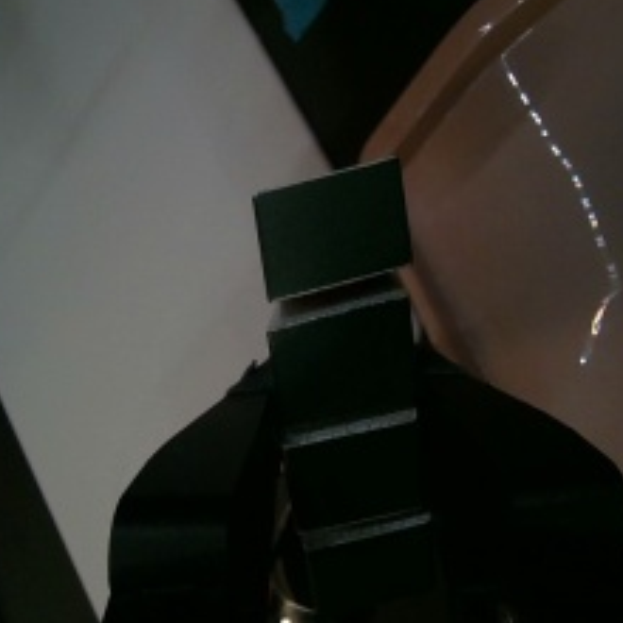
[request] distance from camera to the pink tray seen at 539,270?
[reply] ~20.2 cm
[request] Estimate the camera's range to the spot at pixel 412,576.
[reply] ~10.8 cm
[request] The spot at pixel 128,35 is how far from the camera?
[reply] ~27.9 cm
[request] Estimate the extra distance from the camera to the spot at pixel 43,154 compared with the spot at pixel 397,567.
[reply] ~20.1 cm
